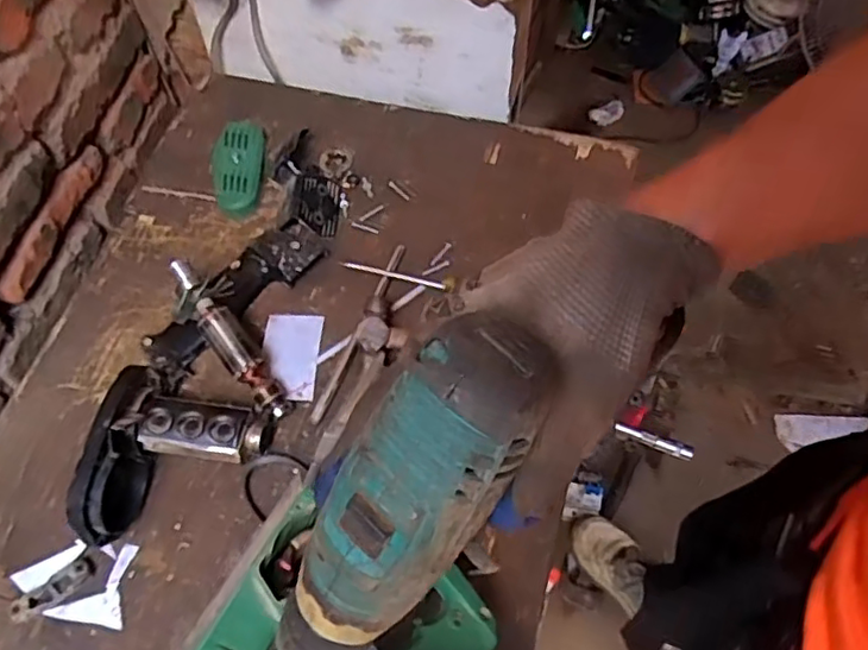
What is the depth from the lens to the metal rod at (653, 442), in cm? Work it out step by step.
Edge pixels: (614, 429), (693, 455)
Actual size across the view ≈ 6.8 cm
Apparent size = √((693 − 614)² + (455 − 429)²) = 83 px
Focal length ≈ 700 px
Distance from the camera = focal length × actual size / apparent size = 700 × 6.8 / 83 = 57.3 cm
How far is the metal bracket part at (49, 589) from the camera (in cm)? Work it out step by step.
Edge pixels: (11, 618), (99, 557)
Actual size across the view ≈ 8.1 cm
Apparent size = √((99 − 11)² + (618 − 557)²) = 107 px
Distance from the camera = focal length × actual size / apparent size = 700 × 8.1 / 107 = 53.0 cm
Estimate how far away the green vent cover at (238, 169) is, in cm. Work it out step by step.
Edge pixels: (241, 121), (233, 217)
Actual size across the view ≈ 9.6 cm
Apparent size = √((241 − 233)² + (217 − 121)²) = 96 px
Distance from the camera = focal length × actual size / apparent size = 700 × 9.6 / 96 = 70.0 cm
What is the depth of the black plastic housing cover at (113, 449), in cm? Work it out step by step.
Edge pixels: (150, 368), (87, 547)
Actual size across the view ≈ 14.6 cm
Apparent size = √((150 − 87)² + (547 − 368)²) = 190 px
Distance from the camera = focal length × actual size / apparent size = 700 × 14.6 / 190 = 53.8 cm
